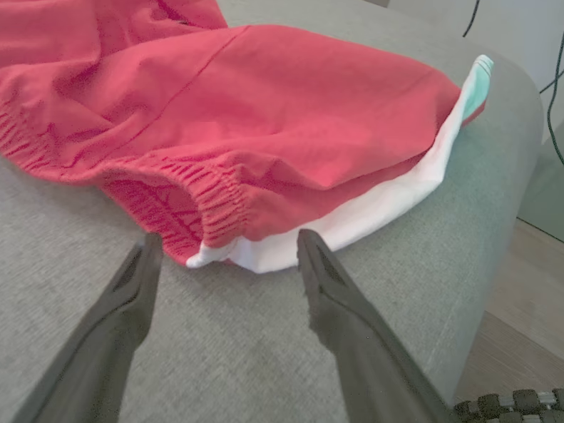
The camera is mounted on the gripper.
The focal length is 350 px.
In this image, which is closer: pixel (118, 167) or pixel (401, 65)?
pixel (118, 167)
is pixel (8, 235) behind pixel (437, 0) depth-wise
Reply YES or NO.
NO
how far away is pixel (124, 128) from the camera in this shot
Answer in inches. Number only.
6.3
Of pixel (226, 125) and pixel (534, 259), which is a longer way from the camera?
pixel (534, 259)
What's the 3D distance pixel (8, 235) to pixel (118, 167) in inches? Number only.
2.3
